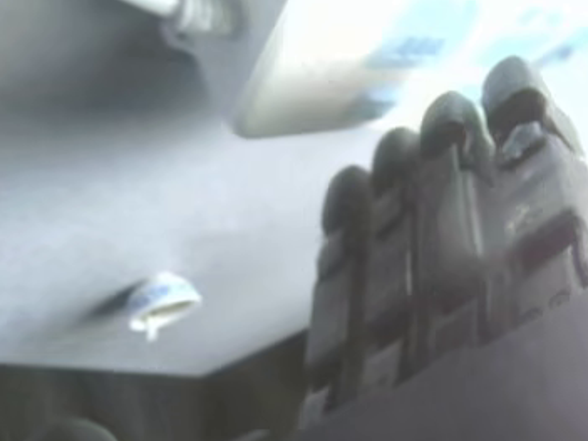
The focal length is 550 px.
Input: Compute the depth of point (111, 259) in camera coordinates. Round it. Tell me briefly.
Output: Somewhere near 29 cm.
Input: Check: point (2, 79) nearer than 33 cm to camera? (yes/no)
Output: yes
Input: How far off is point (139, 119) from whoever took this picture? Round it. Tell me briefly.
Output: It's 20 cm away.
Input: Relative to the camera, is point (149, 121) farther off than point (96, 277)? (yes/no)
Output: no
Input: For my depth test, please say which of point (230, 212) and point (44, 52) is the farther object. Tell me briefly.
Output: point (230, 212)
Input: Work out how far point (111, 259) is from point (230, 212). Round it. Tell me briefly.
Output: roughly 6 cm
Input: How far off is point (96, 277) from point (149, 121)? Round it. Tell me briefly.
Output: My estimate is 13 cm.
